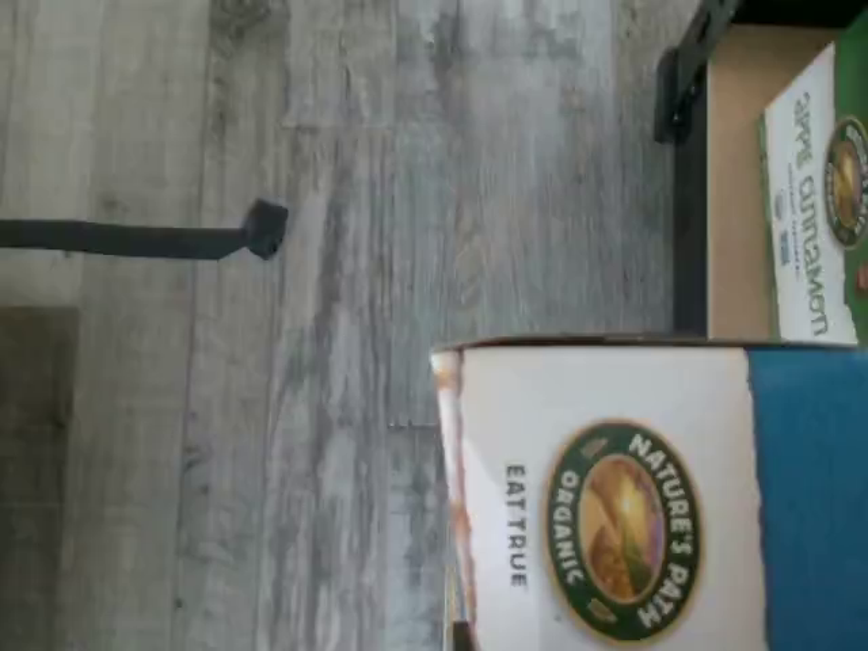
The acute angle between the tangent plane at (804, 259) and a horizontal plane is 88 degrees.
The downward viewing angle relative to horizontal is 80 degrees.
